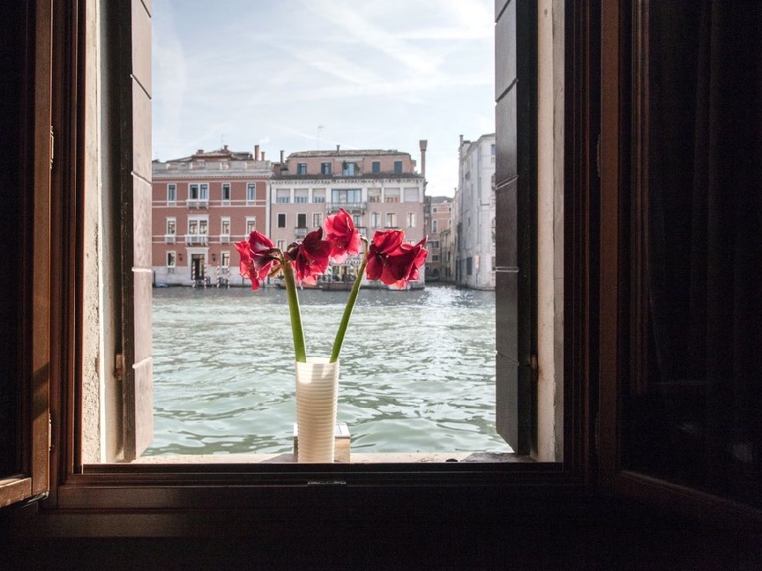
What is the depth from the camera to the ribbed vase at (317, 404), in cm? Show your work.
Opposite edges: (317, 357), (317, 463)
Real size across the line of sight ≈ 20.1 cm
Size in the image = 463 - 357 = 106 px
Focal length ≈ 490 px
Depth = focal length · real size / size in the image = 490 · 20.1 / 106 = 92.9 cm
